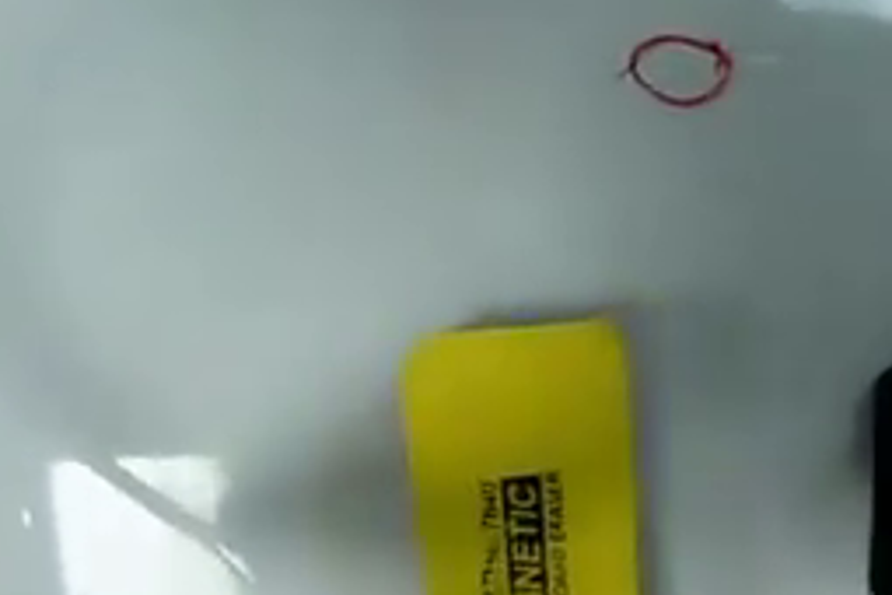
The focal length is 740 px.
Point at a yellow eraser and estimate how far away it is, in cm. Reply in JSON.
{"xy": [515, 414], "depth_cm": 15.7}
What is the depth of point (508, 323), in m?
0.183
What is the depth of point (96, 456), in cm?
17.9
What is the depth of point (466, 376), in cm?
15.8
